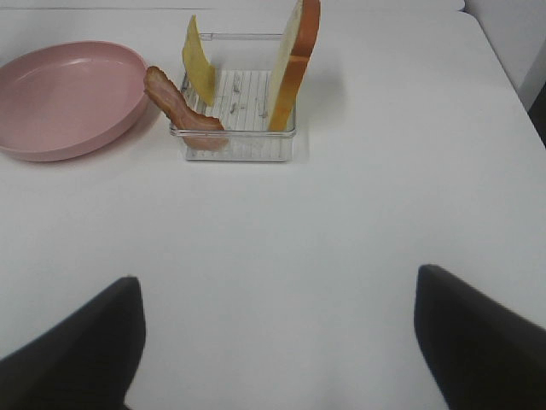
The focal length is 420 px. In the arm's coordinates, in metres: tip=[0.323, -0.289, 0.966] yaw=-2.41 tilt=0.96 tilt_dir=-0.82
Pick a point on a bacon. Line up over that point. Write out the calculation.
Bacon: pixel (159, 89)
Going straight down, the gripper lands: below the image
Error right in the image ≈ -0.112 m
Error up in the image ≈ 0.283 m
Image right, in the arm's axes = (cos(yaw), sin(yaw)) = (cos(-2.41), sin(-2.41)) = (-0.744, -0.668)
Image up, in the arm's axes = (-sin(yaw), cos(yaw)) = (0.668, -0.744)
Move = error right × image right + error up × image up = -0.112 × (-0.744, -0.668) + 0.283 × (0.668, -0.744) = (0.272, -0.136) m
Goal = tip + move = (0.323, -0.289) + (0.272, -0.136) = (0.595, -0.425) m
Distance to move = √(0.272² + (-0.136)²) = 0.304 m
Lined up before moving (within 0.02 m)? 0.304 ≥ 0.02, so no
